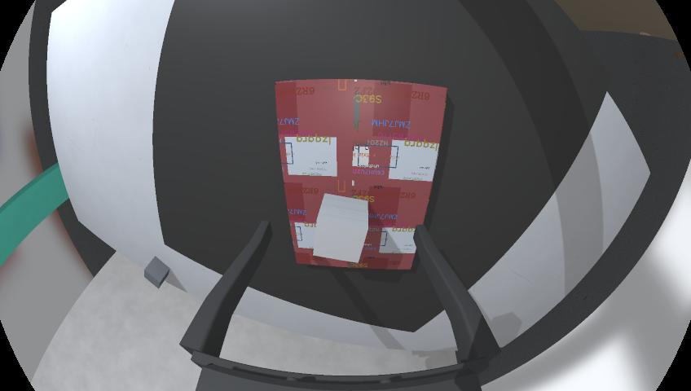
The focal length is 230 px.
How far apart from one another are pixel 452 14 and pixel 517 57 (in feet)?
0.206

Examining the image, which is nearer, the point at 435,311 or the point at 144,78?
the point at 144,78

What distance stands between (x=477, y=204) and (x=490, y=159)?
46 mm

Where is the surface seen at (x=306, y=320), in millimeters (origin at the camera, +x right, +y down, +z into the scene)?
(-60, 194, 315)

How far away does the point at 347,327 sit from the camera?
31.6cm

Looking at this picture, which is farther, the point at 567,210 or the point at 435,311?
the point at 435,311

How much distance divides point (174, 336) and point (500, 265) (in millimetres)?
692

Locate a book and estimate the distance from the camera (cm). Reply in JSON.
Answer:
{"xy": [359, 160], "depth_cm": 16.6}

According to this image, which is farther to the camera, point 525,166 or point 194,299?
point 194,299

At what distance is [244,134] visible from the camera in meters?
0.172

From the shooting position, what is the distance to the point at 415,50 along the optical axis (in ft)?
0.430

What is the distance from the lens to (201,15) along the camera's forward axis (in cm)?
11.9

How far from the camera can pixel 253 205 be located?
0.208 m

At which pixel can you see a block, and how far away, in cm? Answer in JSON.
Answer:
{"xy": [341, 228], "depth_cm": 15.4}

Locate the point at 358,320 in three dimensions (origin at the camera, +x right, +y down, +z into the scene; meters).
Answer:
(0.019, 0.184, 0.302)

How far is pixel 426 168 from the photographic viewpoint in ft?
0.540

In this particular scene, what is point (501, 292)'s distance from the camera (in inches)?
10.22

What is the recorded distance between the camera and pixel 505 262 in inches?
8.94

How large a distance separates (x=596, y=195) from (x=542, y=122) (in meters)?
0.167
